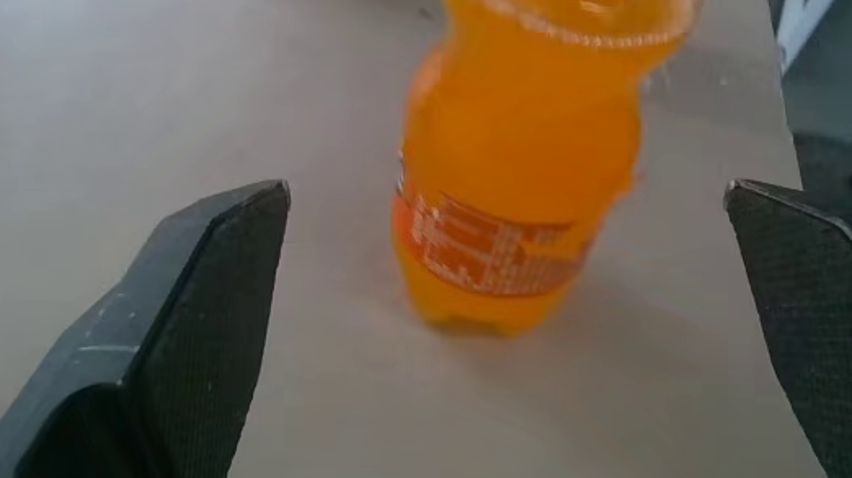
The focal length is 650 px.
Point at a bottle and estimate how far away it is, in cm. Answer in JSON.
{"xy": [547, 98], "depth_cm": 12.8}
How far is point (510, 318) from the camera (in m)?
0.18
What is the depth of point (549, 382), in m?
0.18
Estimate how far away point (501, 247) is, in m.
0.15
